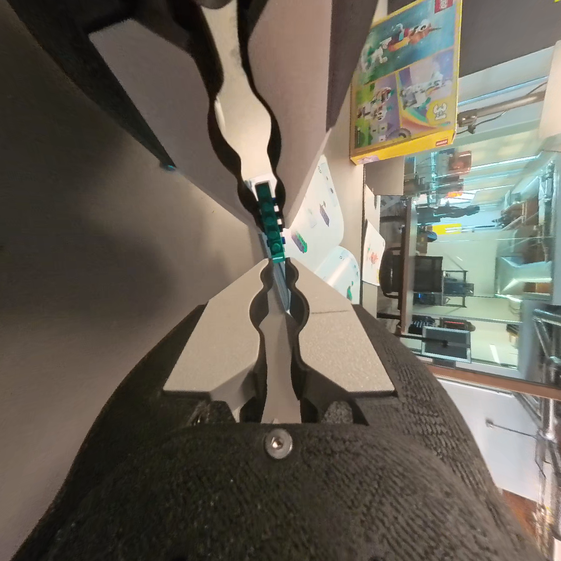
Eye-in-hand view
### Find the distance between the green plate at pixel (270, 224) and the camera. A rough figure will do. Don't use digits.
Thirteen centimetres.

### Let me check the distance from the green plate at pixel (270, 224) to the yellow lego box at pixel (425, 76). A rough figure will do. Don't use digits.
Thirty-eight centimetres.

### What's the distance from my viewpoint to the open instruction booklet at pixel (318, 218)? A rough figure will do. Don't use digits.
Twenty-seven centimetres.

### Camera distance of the chair at pixel (391, 273)? A rough figure will do. Don't use digits.
Two hundred eighty-one centimetres.

### Find the depth of the yellow lego box at pixel (425, 76). A rough figure will do. Don't use digits.
Thirty-three centimetres.

